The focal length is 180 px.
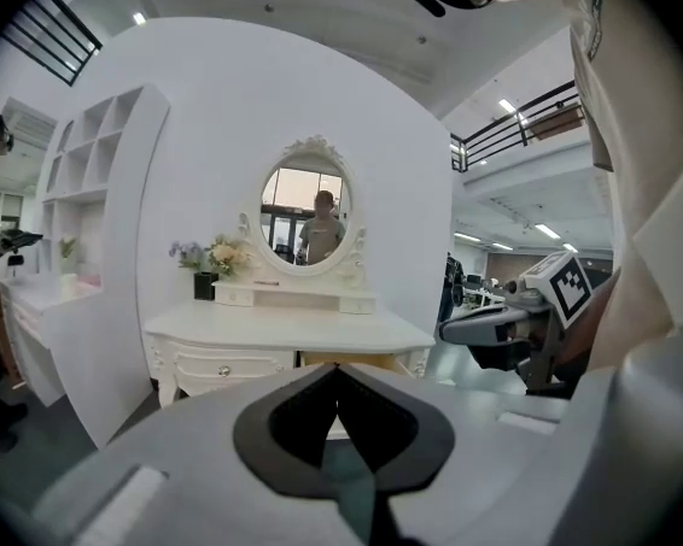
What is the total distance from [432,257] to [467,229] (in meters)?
5.003

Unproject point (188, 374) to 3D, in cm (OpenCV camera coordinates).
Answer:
(-46.5, 31.0, 41.1)

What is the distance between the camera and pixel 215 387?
1.467ft

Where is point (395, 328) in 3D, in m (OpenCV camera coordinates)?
(0.225, 0.232, 0.726)

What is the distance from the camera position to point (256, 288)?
74.1 centimetres

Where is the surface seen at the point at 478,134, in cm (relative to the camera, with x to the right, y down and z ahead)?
(275.0, -278.3, 261.4)

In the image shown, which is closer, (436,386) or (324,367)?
(436,386)

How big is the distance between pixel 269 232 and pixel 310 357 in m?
0.647

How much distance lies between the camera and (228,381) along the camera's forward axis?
1.499 feet

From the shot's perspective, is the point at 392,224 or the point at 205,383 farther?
the point at 392,224

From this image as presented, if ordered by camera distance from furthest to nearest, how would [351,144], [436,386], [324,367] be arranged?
1. [351,144]
2. [324,367]
3. [436,386]

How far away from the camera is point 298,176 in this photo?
34.97 inches

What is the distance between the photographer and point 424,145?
3.364ft

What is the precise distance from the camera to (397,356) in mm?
616

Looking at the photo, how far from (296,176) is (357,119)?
1.699 feet

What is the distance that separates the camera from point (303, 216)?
925 mm

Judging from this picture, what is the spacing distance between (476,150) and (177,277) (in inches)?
194.20

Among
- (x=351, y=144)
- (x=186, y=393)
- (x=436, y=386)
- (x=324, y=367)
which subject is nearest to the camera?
(x=436, y=386)

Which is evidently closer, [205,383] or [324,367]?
[324,367]

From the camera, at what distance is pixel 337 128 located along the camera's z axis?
34.09 inches

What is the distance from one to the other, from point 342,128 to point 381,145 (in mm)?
253

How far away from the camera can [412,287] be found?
1099 millimetres

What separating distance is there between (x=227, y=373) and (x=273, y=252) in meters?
0.579
